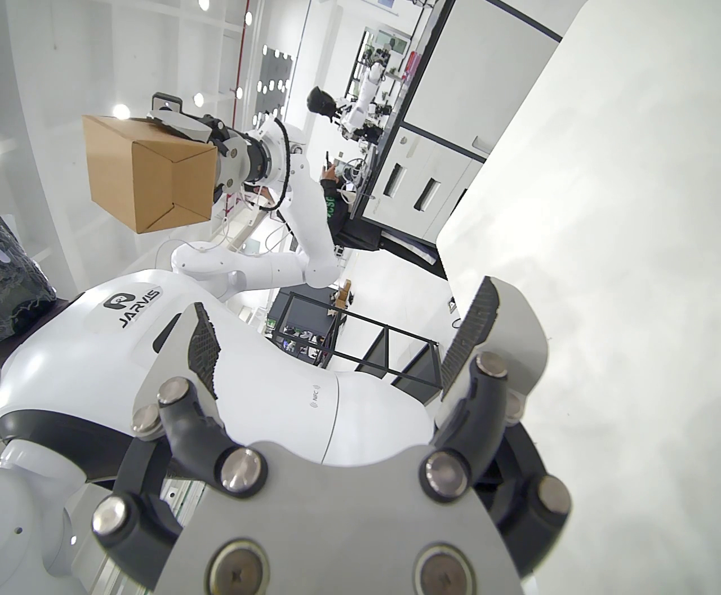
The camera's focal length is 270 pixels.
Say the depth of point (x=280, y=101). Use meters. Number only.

6.2

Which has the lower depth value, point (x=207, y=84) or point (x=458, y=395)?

point (x=458, y=395)

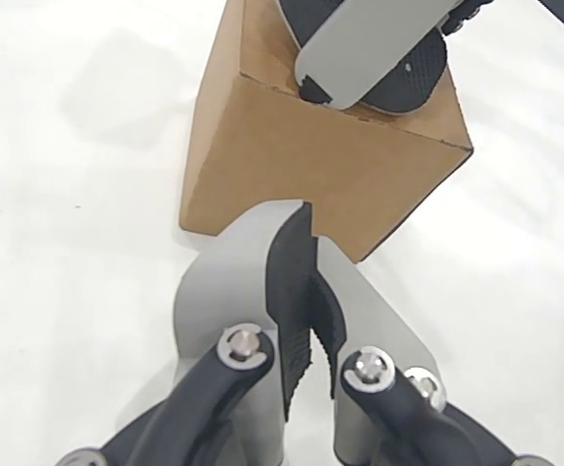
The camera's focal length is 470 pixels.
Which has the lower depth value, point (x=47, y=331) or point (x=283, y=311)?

point (x=283, y=311)

